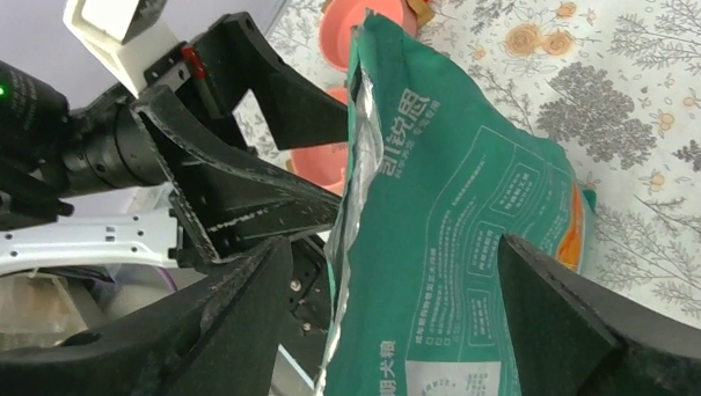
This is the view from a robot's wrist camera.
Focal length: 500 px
From the camera's viewpoint, is the point at [424, 228] closer in than the point at [39, 215]? Yes.
The point at [516, 42] — depth (inches)? Roughly is fine. Number only. 22
quick check: the point at [114, 316] or the point at [17, 148] closer to cam? point at [17, 148]
hey which is further back, the point at [557, 27] or the point at [351, 160] point at [557, 27]
